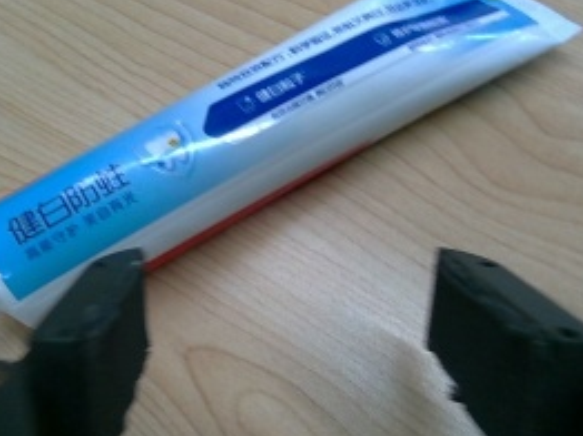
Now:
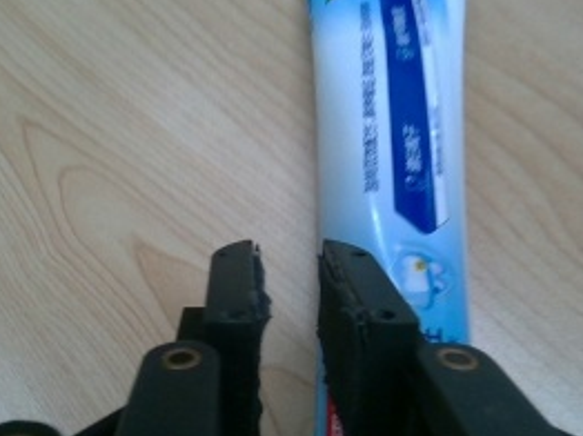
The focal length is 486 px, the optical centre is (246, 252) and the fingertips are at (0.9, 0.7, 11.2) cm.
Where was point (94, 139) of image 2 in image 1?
[15, 161]
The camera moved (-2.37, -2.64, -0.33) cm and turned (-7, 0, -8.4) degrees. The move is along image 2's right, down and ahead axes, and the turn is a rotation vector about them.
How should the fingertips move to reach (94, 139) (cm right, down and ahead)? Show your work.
Match in image 1: (15, 161)
Lens distortion: small
Corrected for the turn = (15, 161) rotated by (7, 0, 8.4) degrees = (28, 63)
Parallax in y = 63 − 139 = -76 px
Pixels from centre = 63 − 252 = -189 px
Depth = (focal length × move down − pixels from centre × move ahead) / parallax = (486 × (-2.64) − (-189) × (-0.33)) / (-76) = (-1283.04 − 62.37) / (-76) = -1345.41 / (-76) = 17.7 cm
Right of the camera = (x − centre x) × depth / focal length = (94 − 246) × 17.7 / 486 = -5.5 cm
Down from the camera = (y − centre y) × depth / focal length = (139 − 252) × 17.7 / 486 = -4.1 cm
Offset = (right, down, depth) − fingertips = (-5.5, -4.1, 17.7) − (0.9, 0.7, 11.2) = (-6.4, -4.8, 6.5) cm
Between the fingers? no
